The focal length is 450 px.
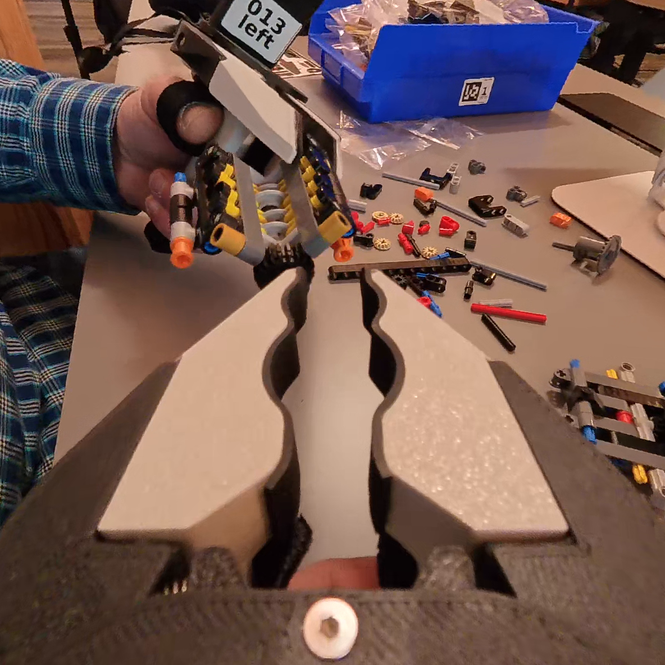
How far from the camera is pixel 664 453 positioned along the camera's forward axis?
0.712 feet

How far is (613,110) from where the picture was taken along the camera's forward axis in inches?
23.80

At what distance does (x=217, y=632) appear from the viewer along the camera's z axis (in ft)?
0.165

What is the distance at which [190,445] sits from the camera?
0.076 m

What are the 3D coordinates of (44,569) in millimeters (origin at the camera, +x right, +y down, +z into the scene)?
(-37, 30, 60)

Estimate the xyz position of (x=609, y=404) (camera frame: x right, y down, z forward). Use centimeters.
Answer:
(14.3, 3.6, 23.5)

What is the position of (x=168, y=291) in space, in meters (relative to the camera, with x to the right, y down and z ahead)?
(-0.108, -0.028, 0.296)

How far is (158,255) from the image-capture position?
0.324 m

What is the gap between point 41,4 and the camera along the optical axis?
401.6cm

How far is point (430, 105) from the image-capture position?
0.529 m

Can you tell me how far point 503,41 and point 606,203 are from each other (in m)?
0.232

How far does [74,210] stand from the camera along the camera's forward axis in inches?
30.65

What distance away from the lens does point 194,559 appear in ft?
0.210
